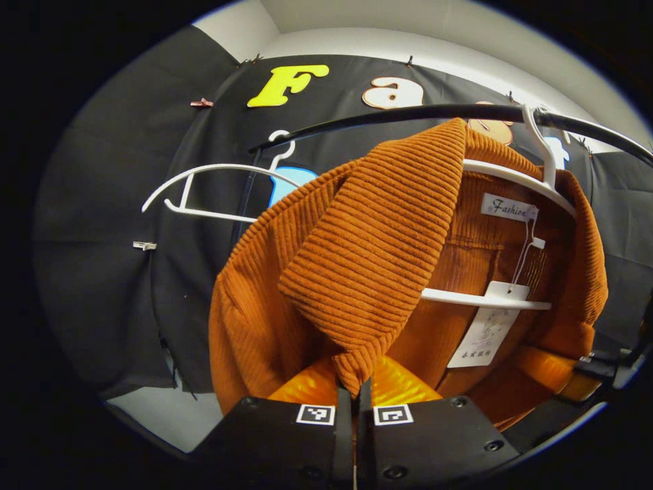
### How far off is point (241,257) from the rust corduroy jacket at pixel (362,252)?
A. 0.07 metres
B. 0.03 metres
A

### How far off is the black rail at pixel (396,116) from point (284,258)?
A. 0.19 metres
B. 0.33 metres
C. 0.57 metres
D. 0.11 metres
A

### How far off is point (515,157) from point (171,276)?
A. 2.01 metres
B. 1.08 metres
C. 0.58 metres
B

